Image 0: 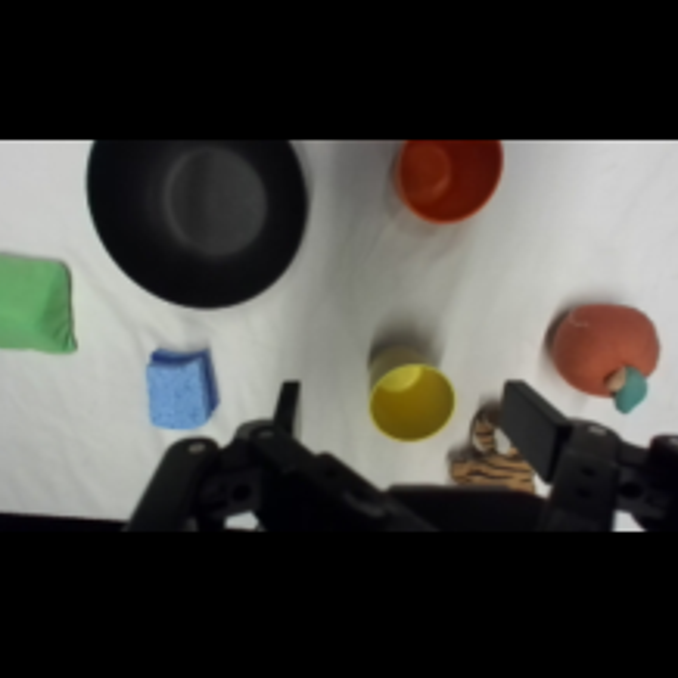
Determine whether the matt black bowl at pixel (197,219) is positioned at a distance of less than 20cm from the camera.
No
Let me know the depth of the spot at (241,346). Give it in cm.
40.6cm
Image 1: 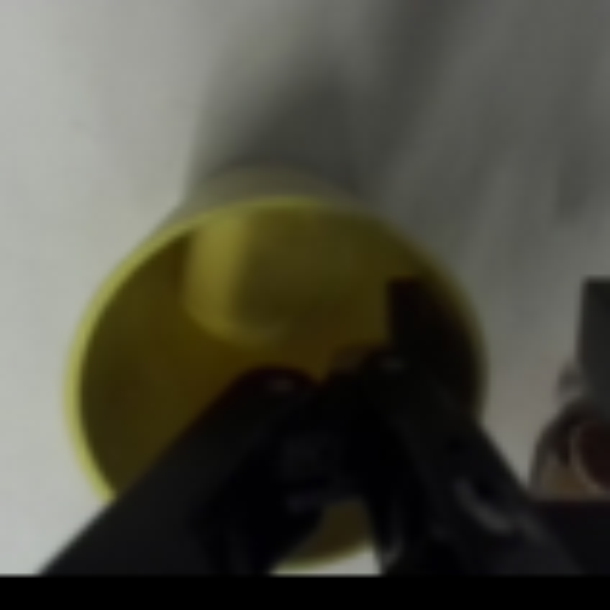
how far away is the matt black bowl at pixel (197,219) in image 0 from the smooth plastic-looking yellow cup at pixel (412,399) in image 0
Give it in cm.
28.3cm
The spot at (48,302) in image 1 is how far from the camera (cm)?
21.9cm
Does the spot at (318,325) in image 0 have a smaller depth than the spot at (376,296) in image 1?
No
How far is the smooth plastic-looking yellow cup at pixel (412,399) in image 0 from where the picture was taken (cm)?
40.1cm
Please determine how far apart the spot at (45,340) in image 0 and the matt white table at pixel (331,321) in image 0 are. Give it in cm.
27.8cm
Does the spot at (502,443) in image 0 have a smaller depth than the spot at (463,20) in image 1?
No
